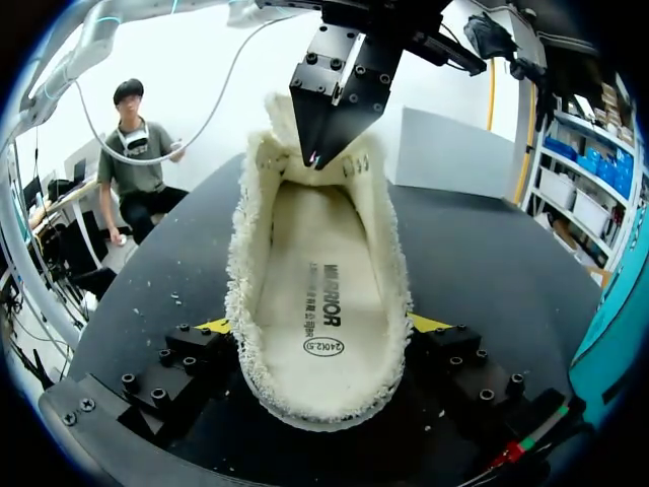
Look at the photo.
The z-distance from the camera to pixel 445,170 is 34.0 cm.
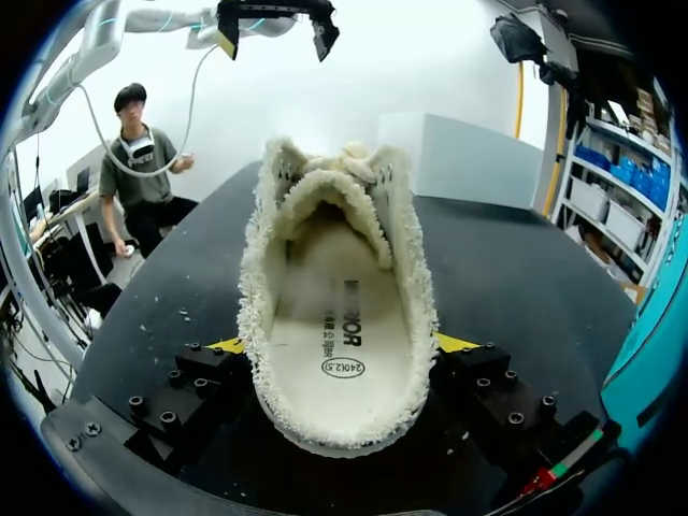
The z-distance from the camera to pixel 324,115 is 131.0 cm.
